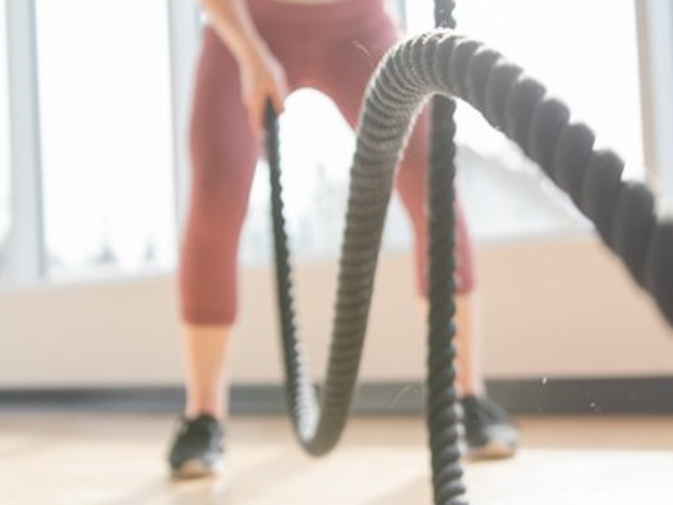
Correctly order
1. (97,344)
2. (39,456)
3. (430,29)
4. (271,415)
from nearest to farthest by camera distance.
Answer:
(430,29) → (39,456) → (271,415) → (97,344)

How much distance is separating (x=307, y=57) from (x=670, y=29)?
145cm

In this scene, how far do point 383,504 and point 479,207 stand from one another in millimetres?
1850

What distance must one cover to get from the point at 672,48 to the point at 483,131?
1.73 ft

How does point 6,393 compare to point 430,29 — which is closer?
point 430,29

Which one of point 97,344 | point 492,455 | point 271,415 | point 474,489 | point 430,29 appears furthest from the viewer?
point 97,344

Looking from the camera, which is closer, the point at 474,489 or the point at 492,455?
the point at 474,489

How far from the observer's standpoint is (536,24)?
344 centimetres

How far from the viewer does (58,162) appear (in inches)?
190

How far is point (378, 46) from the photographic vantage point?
204 centimetres

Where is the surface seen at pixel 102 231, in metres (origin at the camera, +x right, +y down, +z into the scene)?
(-0.84, -0.08, 4.65)

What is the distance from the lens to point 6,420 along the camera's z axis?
3.99 metres

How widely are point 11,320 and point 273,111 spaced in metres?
2.83

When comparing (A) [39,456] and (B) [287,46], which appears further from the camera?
(A) [39,456]

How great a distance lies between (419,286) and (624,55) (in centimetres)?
142

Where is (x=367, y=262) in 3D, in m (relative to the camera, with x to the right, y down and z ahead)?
(0.03, 0.01, 1.31)

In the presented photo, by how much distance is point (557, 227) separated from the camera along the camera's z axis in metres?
3.39

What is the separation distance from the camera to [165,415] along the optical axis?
12.7 feet

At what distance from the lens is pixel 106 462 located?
2.61m

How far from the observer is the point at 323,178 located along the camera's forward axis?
12.9 feet

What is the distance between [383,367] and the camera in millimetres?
3509

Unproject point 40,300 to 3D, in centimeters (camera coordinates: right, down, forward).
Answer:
(-103, 17, 450)

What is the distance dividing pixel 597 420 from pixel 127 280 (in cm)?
187
